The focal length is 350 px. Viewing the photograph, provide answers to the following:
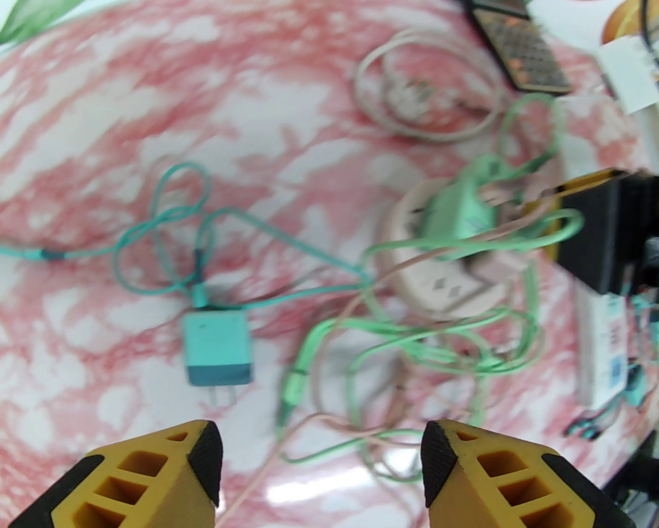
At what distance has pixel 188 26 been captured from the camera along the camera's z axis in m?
0.250

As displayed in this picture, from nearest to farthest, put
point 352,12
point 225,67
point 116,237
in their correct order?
point 116,237 < point 225,67 < point 352,12

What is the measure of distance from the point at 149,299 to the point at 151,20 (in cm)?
27.2

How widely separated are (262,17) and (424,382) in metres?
0.352

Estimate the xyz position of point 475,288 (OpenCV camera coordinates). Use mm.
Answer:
(100, 16, 226)

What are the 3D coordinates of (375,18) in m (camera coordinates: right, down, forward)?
(0.051, -0.258, 0.297)

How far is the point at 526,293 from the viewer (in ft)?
0.924

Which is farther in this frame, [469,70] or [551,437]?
[469,70]

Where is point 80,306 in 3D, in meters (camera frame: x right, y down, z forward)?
(-0.178, 0.030, 0.200)

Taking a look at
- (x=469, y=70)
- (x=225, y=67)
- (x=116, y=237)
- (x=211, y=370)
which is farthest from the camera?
(x=469, y=70)

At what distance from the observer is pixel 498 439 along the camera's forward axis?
7.2 cm

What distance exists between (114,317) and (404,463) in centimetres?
24.0

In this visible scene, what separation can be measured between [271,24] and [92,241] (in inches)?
9.77

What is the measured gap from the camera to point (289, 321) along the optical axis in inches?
9.17

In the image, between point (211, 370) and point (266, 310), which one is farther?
point (266, 310)

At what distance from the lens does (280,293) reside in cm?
23.5

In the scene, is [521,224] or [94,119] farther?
[94,119]

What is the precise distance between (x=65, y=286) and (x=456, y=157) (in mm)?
336

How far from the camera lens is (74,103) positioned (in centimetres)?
21.6

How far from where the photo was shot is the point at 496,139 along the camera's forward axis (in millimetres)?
303

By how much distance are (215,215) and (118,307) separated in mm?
95

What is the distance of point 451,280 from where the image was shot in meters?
0.223

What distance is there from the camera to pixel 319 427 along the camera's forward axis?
0.226 meters
